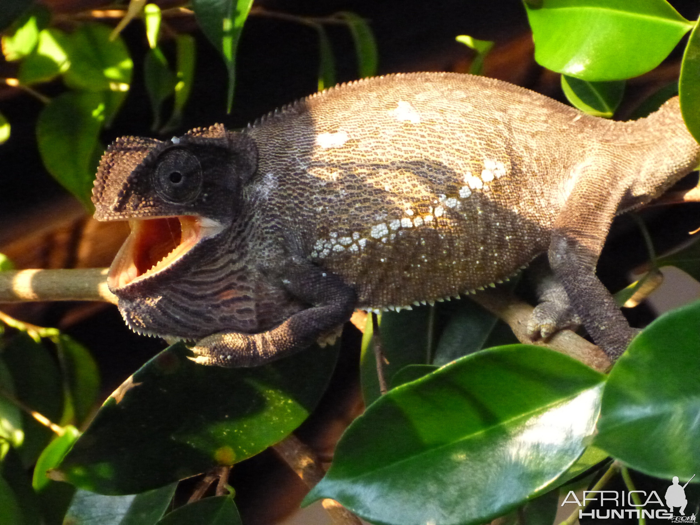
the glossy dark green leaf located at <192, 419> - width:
25 millimeters
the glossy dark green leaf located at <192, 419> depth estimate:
167 millimeters
